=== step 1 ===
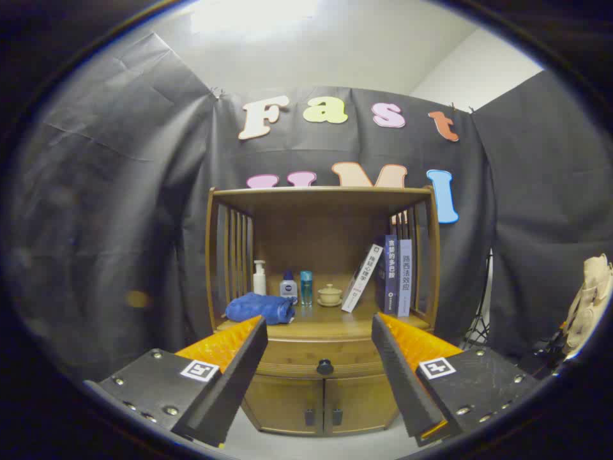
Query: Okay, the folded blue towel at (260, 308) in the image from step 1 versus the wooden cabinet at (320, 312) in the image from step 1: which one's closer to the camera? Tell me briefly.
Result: The folded blue towel is nearer the lens.
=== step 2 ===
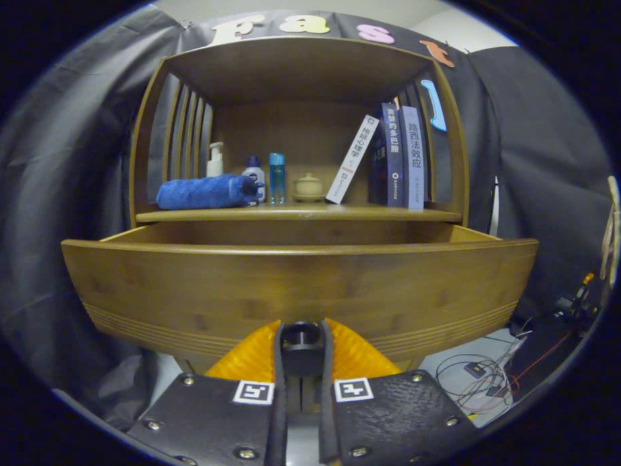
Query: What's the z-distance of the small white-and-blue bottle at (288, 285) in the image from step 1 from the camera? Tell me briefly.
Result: It's 71.3 centimeters away.
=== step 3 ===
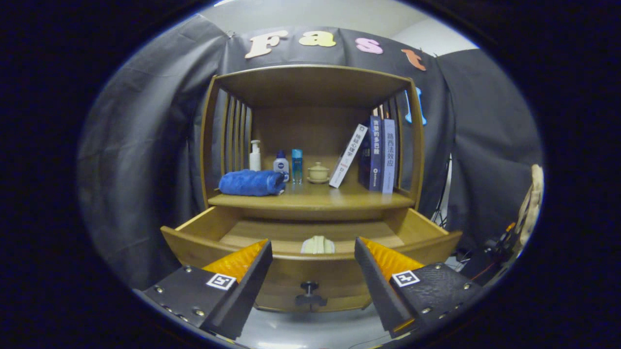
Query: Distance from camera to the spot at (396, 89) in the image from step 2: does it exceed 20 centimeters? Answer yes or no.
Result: Yes
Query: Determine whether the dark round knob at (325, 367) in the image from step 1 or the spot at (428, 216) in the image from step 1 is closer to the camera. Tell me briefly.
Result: The closer one is the dark round knob at (325, 367) in the image from step 1.
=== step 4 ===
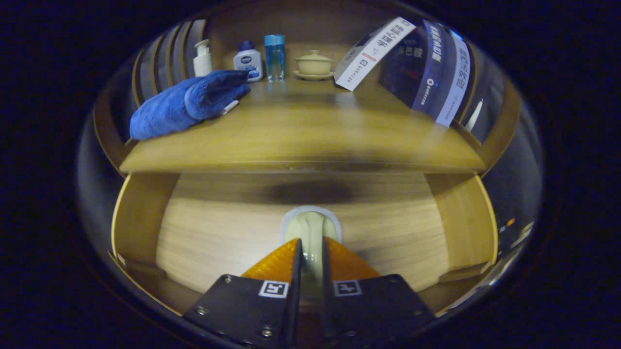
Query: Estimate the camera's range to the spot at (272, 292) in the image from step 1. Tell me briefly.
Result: The depth is 78.5 centimeters.
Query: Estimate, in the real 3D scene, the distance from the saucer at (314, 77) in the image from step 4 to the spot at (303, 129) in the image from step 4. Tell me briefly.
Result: Estimated: 20.5 centimeters.
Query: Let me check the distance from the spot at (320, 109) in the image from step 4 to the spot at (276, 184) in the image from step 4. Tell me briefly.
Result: I'd say 13.8 centimeters.
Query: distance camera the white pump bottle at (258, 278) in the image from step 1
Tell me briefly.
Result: Approximately 69.5 centimeters.
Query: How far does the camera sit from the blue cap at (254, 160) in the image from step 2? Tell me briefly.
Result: Approximately 54.7 centimeters.
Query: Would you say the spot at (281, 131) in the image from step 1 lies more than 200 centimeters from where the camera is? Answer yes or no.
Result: No
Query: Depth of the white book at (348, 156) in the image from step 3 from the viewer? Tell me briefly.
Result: That's 51.0 centimeters.
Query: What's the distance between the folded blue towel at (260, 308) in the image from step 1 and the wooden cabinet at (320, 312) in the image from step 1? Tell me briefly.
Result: The distance is about 21.8 centimeters.
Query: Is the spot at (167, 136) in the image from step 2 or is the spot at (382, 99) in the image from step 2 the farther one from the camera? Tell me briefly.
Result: The spot at (382, 99) in the image from step 2 lies farther out.
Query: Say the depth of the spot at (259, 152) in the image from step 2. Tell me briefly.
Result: Close to 60.5 centimeters.
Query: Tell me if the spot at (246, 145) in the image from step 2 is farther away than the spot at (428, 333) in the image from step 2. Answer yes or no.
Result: Yes
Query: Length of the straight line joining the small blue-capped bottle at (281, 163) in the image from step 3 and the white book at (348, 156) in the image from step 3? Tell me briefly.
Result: Close to 25.9 centimeters.
